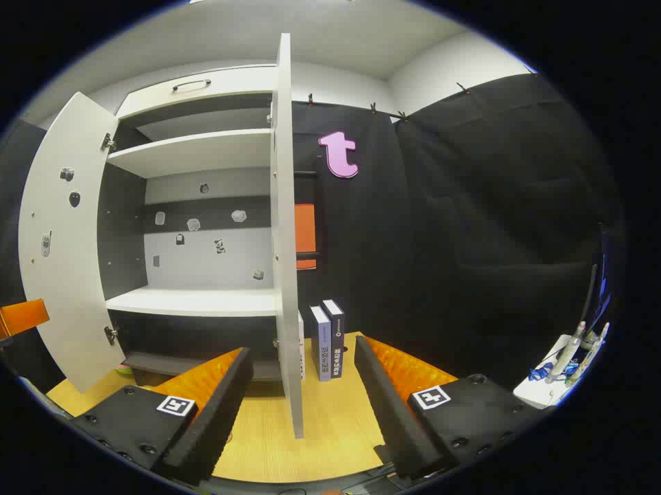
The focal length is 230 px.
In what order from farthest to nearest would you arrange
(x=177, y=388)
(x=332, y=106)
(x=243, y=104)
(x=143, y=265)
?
(x=332, y=106), (x=143, y=265), (x=243, y=104), (x=177, y=388)

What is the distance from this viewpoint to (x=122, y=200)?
406 mm

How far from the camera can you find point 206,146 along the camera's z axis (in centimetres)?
41.8

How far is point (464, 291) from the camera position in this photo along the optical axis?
81.8 cm

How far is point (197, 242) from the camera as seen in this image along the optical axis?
608 millimetres

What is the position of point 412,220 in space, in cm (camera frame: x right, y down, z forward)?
(40.2, -14.8, 100.6)

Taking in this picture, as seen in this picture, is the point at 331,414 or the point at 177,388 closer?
the point at 177,388

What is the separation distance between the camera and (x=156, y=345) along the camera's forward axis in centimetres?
45.0

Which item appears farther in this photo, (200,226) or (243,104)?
(200,226)

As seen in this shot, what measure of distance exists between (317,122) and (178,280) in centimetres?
95.2

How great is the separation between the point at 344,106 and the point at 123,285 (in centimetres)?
126.0

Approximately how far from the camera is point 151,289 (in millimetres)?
507

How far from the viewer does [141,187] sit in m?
0.503

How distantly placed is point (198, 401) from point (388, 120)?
51.12 inches

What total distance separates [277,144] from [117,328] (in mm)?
627

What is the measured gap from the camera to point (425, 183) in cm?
92.5

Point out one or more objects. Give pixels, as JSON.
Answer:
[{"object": "table", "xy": [329, 426]}]

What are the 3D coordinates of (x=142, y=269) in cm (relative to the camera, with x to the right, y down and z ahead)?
(-61.9, 8.2, 53.0)
